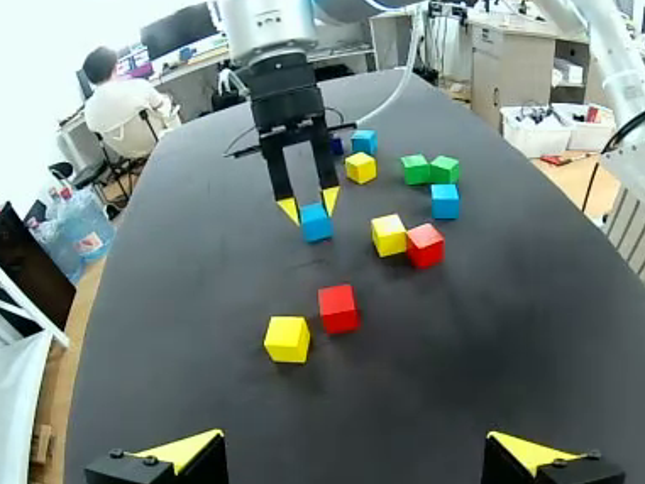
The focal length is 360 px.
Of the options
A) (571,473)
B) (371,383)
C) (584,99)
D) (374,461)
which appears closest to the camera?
(571,473)

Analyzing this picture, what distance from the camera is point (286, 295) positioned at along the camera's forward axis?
1.211 ft

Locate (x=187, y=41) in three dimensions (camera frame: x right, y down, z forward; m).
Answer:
(-1.134, -1.714, 2.488)

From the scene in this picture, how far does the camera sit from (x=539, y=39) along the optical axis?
1.588 meters

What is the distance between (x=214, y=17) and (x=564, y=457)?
126.67 inches

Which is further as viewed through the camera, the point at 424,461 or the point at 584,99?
the point at 584,99

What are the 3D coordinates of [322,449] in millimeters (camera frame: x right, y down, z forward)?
(-2, 158, 242)

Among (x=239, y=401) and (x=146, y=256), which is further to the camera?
(x=146, y=256)

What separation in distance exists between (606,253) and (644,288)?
65mm

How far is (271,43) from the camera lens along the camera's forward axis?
317 mm

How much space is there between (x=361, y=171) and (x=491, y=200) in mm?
178

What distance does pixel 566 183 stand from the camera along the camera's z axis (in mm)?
1597

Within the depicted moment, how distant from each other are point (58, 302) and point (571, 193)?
9.281 ft

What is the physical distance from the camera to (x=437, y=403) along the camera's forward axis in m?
0.251

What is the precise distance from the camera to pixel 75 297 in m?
1.758

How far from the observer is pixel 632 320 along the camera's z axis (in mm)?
255

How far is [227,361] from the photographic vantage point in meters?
0.322

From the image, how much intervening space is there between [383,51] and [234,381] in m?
3.113

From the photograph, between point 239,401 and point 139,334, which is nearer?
point 239,401

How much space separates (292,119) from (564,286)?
32.6cm

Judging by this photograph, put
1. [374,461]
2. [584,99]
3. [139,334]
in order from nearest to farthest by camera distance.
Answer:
[374,461] → [139,334] → [584,99]

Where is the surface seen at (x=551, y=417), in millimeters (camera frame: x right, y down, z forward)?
(183, 133, 216)

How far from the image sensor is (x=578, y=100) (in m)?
1.926
